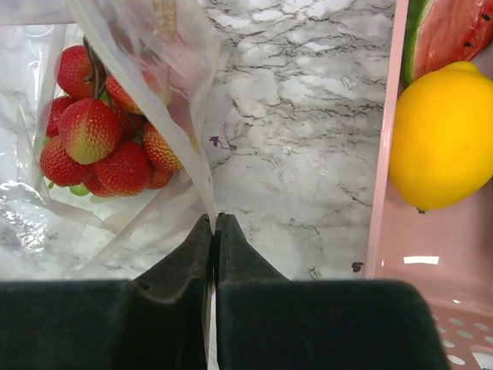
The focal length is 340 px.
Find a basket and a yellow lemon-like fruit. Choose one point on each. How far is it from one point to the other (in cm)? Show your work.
Basket: at (445, 251), depth ≈ 24.1 cm
Yellow lemon-like fruit: at (449, 145), depth ≈ 18.4 cm
Offset in the image plane ≈ 7.8 cm
Depth offset = 24.1 - 18.4 = 5.7 cm
Straight-line distance = √(offset in the image plane² + depth offset²) = √(7.8² + 5.7²) = 9.7 cm
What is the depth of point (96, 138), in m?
0.20
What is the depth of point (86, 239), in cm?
33.1
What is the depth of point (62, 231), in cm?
34.0
